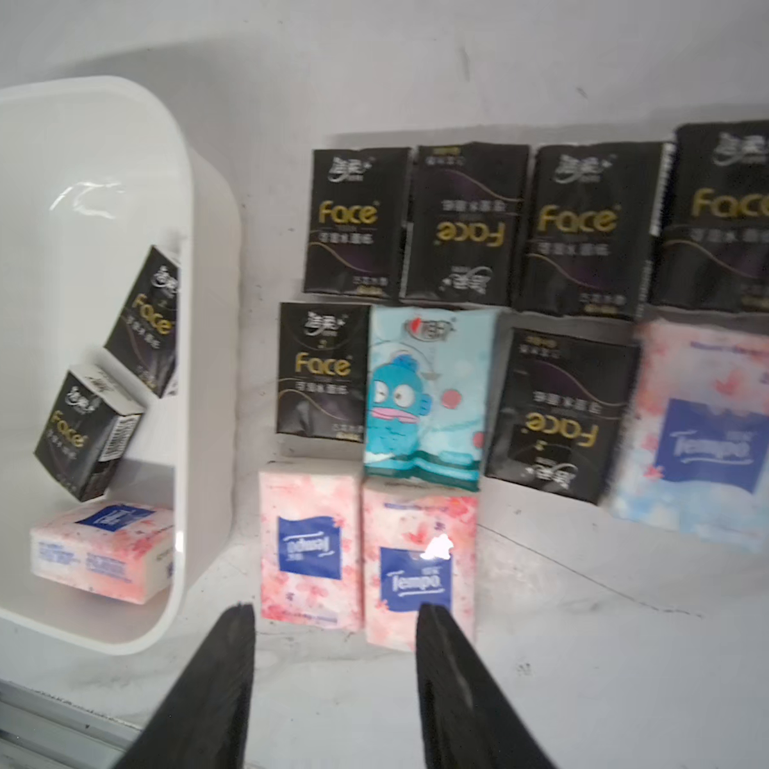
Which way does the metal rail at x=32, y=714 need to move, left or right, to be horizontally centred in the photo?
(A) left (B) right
(B)
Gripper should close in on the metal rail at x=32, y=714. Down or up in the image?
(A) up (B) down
(B)
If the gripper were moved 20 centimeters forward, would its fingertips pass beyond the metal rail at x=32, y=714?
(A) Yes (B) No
(A)
